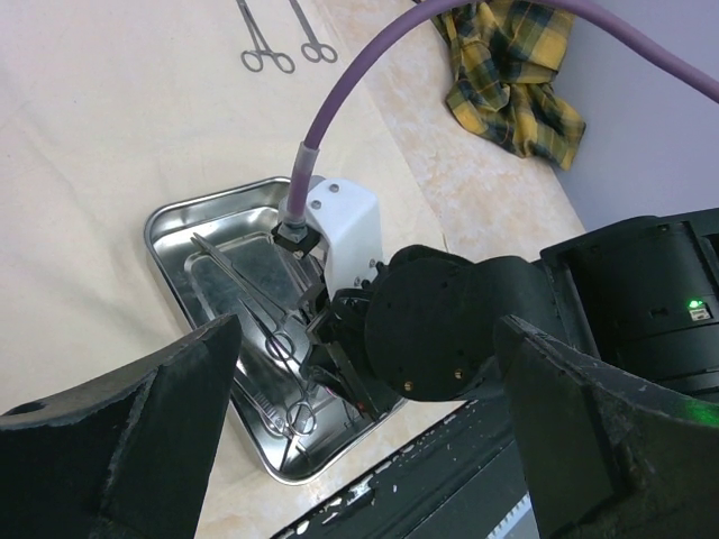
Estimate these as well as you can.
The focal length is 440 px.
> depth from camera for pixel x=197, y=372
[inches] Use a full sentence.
Pixel x=197, y=372 appears at a camera distance of 4.5 in.
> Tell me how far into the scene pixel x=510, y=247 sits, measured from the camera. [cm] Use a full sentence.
The range from the camera to pixel x=510, y=247 is 64.0 cm.
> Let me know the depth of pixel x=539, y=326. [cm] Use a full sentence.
Seen from the camera, pixel x=539, y=326 lies at a depth of 15.5 cm.
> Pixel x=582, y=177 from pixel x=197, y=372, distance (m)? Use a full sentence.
In the real scene, pixel x=582, y=177 and pixel x=197, y=372 are separated by 0.864 m, point to point.
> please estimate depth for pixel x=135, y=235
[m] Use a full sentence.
The range from the camera to pixel x=135, y=235 is 0.363 m.
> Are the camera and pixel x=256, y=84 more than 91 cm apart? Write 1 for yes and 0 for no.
0
